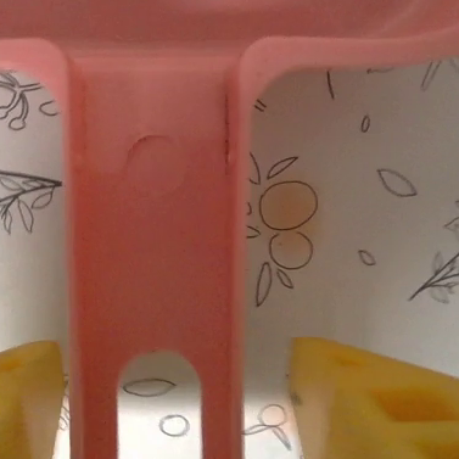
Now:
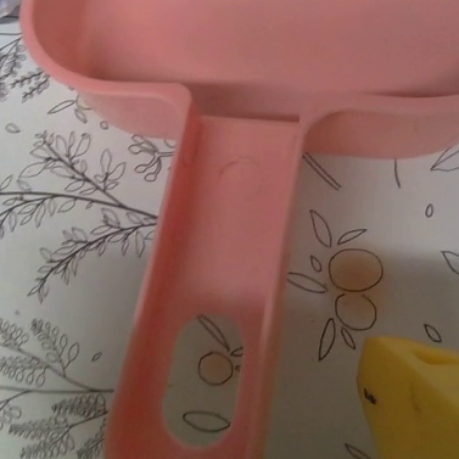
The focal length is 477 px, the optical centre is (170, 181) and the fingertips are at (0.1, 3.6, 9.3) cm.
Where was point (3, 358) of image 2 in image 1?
out of view
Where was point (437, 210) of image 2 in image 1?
[373, 122]
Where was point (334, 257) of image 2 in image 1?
[264, 195]
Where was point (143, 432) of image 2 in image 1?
out of view
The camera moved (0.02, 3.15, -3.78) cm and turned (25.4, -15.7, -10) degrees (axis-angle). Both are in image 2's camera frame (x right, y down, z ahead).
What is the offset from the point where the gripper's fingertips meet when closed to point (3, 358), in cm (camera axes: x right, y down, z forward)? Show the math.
Match in image 1: out of view, so can't triangulate
Depth ≈ 13.1 cm
Right of the camera = (x − centre x) × depth ÷ focal length = (3 − 170) × 13.1 ÷ 477 = -4.6 cm
Down from the camera = (y − centre y) × depth ÷ focal length = (358 − 181) × 13.1 ÷ 477 = 4.9 cm
From the fingertips = (right, down, depth) − fingertips = (-4.6, 4.9, 13.1) − (0.1, 3.6, 9.3) = (-4.7, 1.3, 3.8) cm
Is that point where the fingertips would close? no
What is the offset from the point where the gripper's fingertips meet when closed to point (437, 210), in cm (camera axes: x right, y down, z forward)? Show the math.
Match in image 1: (373, 122)
Lens distortion: small
Corrected for the turn = (373, 122) rotated by (-25.4, 15.7, 10) degrees = (565, 410)
Shift in y = 410 − 210 = 200 px
Pixels from centre = 410 − 181 = 229 px
Depth = (focal length × move down − pixels from centre × move ahead) ÷ shift = (477 × 3.15 − 229 × (-3.78)) ÷ 200 = (1502.55 − (-865.62)) ÷ 200 = 2368.17 ÷ 200 = 11.8 cm
Right of the camera = (x − centre x) × depth ÷ focal length = (437 − 170) × 11.8 ÷ 477 = 6.6 cm
Down from the camera = (y − centre y) × depth ÷ focal length = (210 − 181) × 11.8 ÷ 477 = 0.7 cm
From the fingertips = (right, down, depth) − fingertips = (6.6, 0.7, 11.8) − (0.1, 3.6, 9.3) = (6.5, -2.9, 2.5) cm
Is that point where the fingertips would close? no
